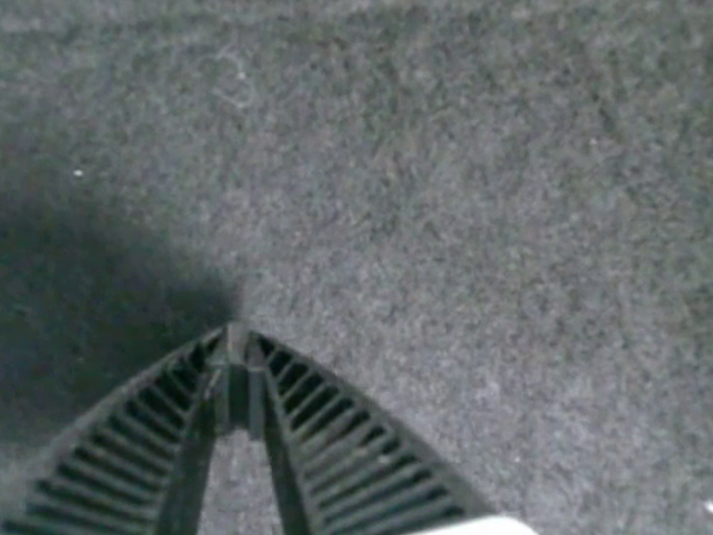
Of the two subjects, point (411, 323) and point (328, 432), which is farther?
point (411, 323)

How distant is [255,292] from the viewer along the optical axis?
0.387 feet

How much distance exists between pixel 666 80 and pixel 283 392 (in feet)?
0.277

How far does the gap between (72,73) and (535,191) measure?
0.080 metres

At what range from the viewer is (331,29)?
0.374 ft

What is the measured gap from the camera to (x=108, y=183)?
0.112 meters

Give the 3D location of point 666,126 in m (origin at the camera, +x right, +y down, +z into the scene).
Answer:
(0.054, -0.025, 0.125)

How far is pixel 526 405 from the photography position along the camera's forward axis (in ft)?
0.421

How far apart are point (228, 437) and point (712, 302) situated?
3.51 inches

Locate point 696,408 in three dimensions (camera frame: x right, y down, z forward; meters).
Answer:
(0.061, 0.025, 0.133)

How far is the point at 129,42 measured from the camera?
4.30 inches

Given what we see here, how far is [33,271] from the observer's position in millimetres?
112

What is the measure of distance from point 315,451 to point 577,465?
59 mm

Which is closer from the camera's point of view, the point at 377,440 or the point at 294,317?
the point at 377,440

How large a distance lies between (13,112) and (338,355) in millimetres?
67

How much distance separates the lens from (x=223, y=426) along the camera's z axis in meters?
0.117

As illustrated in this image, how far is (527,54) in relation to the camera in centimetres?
12.0

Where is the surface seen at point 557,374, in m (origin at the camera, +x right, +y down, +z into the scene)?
(0.035, 0.019, 0.128)

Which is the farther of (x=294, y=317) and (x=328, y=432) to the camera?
(x=294, y=317)

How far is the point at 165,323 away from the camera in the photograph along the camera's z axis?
117 mm
